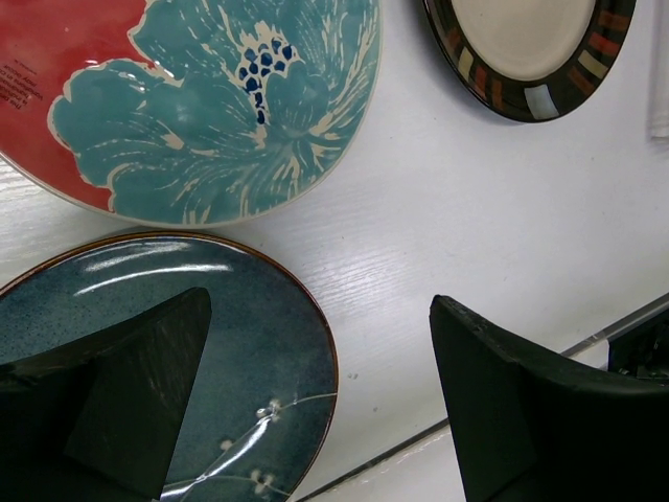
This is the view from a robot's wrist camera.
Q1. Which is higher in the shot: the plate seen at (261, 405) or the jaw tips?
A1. The jaw tips.

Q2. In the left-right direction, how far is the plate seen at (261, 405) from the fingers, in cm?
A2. Left by 4.2 centimeters.

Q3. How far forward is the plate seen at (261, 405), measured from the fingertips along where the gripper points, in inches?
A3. Approximately 0.5 inches.

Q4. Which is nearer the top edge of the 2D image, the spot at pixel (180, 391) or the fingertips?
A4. The fingertips.

